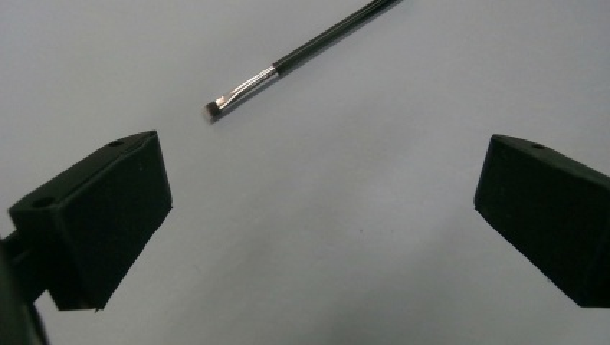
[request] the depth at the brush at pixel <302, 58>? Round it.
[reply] 7 inches
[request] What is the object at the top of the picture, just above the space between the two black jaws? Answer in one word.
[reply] Brush
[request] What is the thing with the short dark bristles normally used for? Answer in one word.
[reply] Makeup
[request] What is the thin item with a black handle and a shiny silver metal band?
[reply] It is a small brush that looks like a makeup brush.
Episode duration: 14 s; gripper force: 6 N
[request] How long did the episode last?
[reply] 14 seconds
